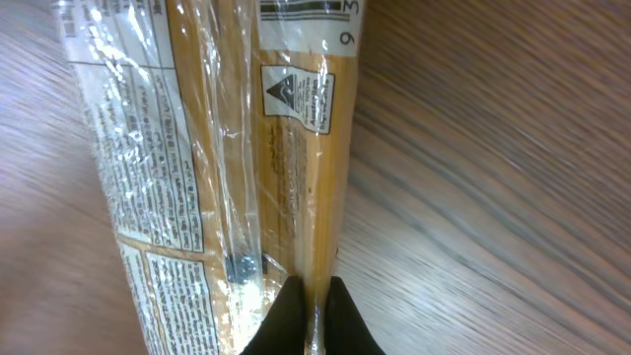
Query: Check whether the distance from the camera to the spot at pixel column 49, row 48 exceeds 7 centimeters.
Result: Yes
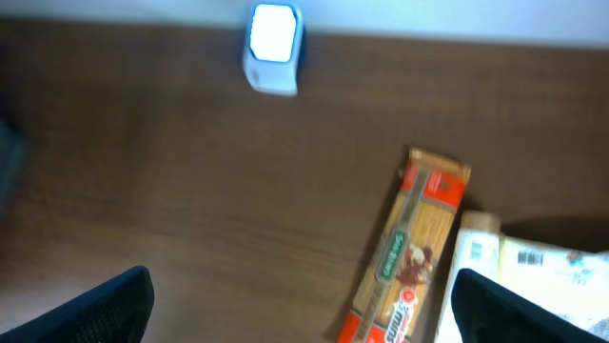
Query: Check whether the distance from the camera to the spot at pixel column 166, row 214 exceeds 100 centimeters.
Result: No
